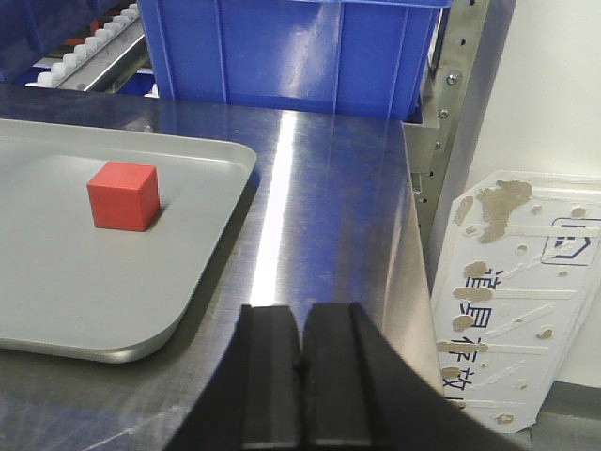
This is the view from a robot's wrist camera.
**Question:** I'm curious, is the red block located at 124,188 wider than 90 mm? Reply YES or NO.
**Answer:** NO

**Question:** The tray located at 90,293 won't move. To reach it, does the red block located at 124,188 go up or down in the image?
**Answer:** down

